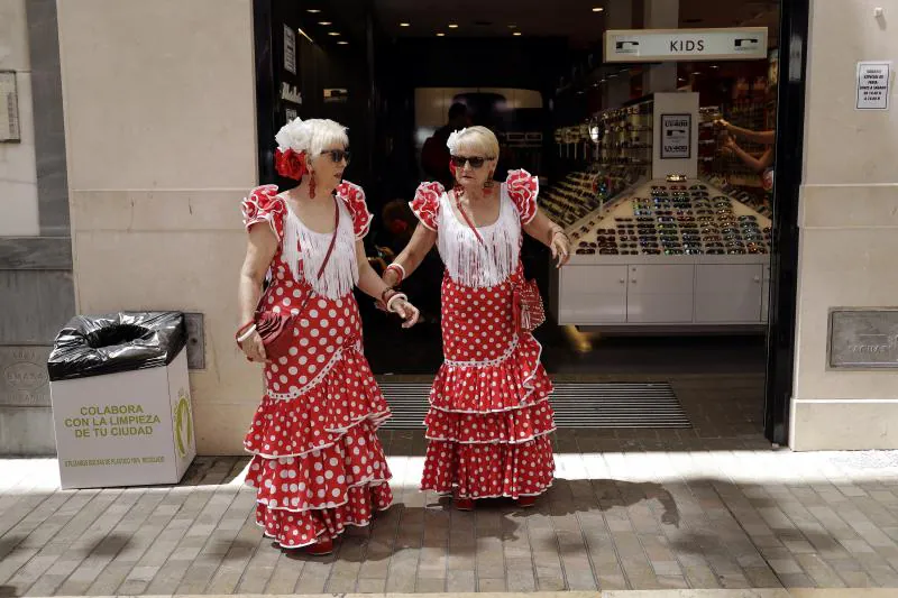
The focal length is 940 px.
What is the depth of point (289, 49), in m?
5.44
